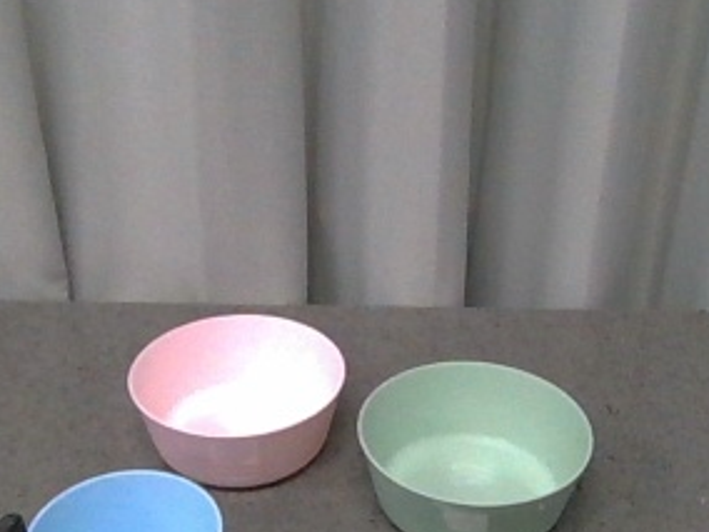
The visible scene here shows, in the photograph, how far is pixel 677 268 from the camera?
29.74 inches

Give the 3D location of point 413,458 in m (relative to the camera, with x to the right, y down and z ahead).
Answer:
(0.033, 0.107, 0.551)

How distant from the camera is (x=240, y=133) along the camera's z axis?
2.153ft

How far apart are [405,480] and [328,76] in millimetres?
283

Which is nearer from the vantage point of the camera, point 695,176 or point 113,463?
point 113,463

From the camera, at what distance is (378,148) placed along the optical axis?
678 millimetres

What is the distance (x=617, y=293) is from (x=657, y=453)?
200 millimetres

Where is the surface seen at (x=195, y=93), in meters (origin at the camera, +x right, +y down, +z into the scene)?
(-0.101, -0.110, 0.640)

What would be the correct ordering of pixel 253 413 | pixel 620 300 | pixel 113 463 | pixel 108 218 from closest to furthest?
pixel 113 463 → pixel 253 413 → pixel 108 218 → pixel 620 300

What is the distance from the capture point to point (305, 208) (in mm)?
709

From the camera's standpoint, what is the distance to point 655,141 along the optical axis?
2.306 feet

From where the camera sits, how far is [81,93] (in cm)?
66.5

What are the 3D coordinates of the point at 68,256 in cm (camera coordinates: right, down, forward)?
(-21.2, -0.7, 73.5)

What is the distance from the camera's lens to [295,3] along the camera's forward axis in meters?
0.64

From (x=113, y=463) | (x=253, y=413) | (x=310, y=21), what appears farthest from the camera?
(x=310, y=21)

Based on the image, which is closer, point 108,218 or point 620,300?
point 108,218

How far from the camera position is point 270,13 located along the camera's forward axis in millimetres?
627

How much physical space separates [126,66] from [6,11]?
80mm

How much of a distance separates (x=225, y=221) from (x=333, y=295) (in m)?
0.11

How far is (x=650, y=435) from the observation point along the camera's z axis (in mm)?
585

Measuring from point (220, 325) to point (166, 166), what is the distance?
0.13 m

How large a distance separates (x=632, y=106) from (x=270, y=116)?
23.9 cm
